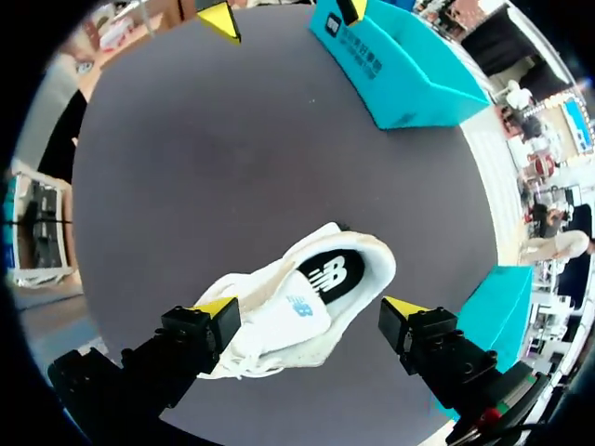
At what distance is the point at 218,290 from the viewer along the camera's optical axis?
0.21 metres

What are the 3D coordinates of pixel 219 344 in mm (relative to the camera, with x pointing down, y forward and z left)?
(53, 71, 41)

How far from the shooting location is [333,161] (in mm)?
278

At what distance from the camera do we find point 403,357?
7.1cm

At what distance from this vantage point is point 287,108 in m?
0.27

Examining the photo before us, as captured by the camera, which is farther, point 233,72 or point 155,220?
point 233,72

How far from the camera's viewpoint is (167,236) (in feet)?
0.72

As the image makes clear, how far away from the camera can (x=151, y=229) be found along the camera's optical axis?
0.21 meters

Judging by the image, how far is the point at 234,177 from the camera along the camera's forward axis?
0.808 ft

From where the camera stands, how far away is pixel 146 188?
21.4 cm

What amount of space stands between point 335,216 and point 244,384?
29.9 cm

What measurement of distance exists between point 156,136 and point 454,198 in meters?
0.58

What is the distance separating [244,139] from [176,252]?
18.6cm

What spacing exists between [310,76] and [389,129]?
179 mm

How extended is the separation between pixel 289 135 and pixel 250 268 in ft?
0.65

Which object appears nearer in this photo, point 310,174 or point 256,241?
point 256,241

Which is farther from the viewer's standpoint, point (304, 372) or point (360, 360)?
point (360, 360)

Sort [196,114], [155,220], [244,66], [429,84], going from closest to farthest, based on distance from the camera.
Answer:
[429,84] < [155,220] < [196,114] < [244,66]

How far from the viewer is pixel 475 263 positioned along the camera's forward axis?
343mm

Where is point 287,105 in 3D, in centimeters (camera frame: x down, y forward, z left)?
(-20.0, 27.1, 3.7)

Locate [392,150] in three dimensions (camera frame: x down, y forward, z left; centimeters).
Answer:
(-13.9, 30.6, -14.6)

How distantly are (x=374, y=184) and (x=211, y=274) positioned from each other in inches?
10.66

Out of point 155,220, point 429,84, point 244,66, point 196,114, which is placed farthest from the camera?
point 244,66
